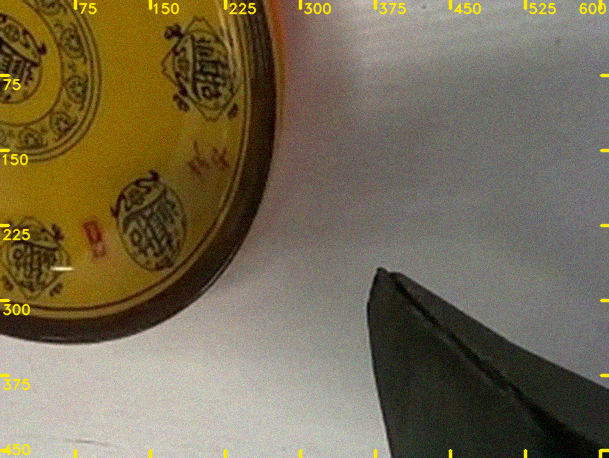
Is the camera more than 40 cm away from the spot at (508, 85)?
No.
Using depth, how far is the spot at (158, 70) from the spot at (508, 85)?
Straight line: 7.4 cm.
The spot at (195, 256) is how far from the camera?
Approximately 19.4 cm.
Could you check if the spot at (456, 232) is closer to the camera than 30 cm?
Yes.
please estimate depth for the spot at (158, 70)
Around 18.5 cm.
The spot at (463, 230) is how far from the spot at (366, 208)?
Looks like 2.2 cm.
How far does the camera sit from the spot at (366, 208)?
The camera is 19.9 cm from the spot at (366, 208).
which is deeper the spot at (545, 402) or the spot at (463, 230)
The spot at (463, 230) is the farther one.
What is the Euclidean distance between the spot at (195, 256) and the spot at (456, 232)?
roughly 5.9 cm
